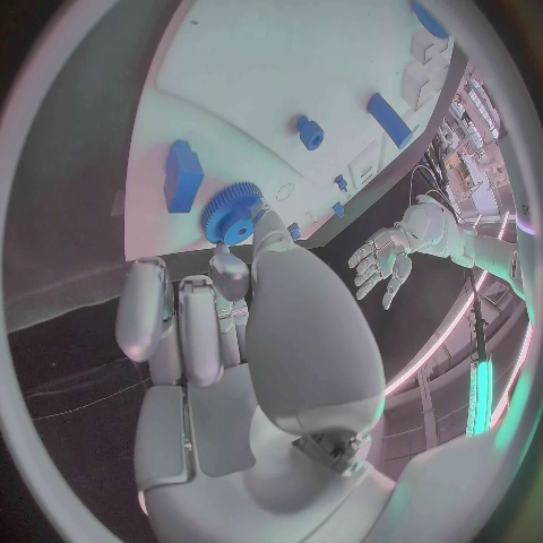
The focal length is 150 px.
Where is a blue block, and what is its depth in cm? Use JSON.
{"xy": [183, 169], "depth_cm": 5.4}
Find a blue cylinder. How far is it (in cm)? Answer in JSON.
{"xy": [311, 135], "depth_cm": 7.1}
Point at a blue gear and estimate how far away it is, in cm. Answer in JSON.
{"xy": [226, 220], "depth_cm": 11.8}
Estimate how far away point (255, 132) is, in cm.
7.2
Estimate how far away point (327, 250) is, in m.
0.862
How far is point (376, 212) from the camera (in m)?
0.647
